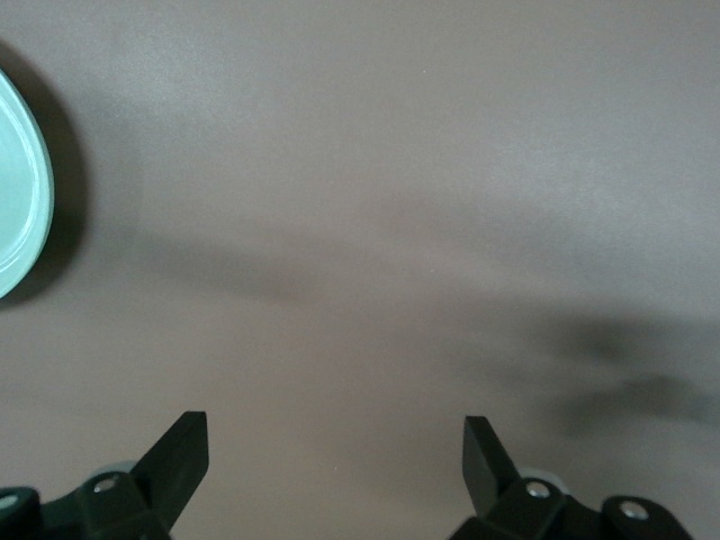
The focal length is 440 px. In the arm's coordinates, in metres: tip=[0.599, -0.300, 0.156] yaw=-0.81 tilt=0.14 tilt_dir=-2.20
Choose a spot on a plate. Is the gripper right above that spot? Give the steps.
Plate: pixel (26, 171)
Where the gripper would land: (343, 311)
Offset right in the picture ≈ -0.204 m
Offset up in the picture ≈ 0.103 m
Picture right, in the arm's axes = (cos(yaw), sin(yaw)) = (cos(-0.81), sin(-0.81)) = (0.689, -0.724)
Picture up, in the arm's axes = (-sin(yaw), cos(yaw)) = (0.724, 0.689)
Move = offset right · picture right + offset up · picture up = -0.204 · (0.689, -0.724) + 0.103 · (0.724, 0.689) = (-0.066, 0.219) m
Goal = tip + move = (0.599, -0.300) + (-0.066, 0.219) = (0.533, -0.081) m
Distance to move = √((-0.066)² + 0.219²) = 0.229 m
Lined up (within 0.02 m)? 0.229 ≥ 0.02, so no
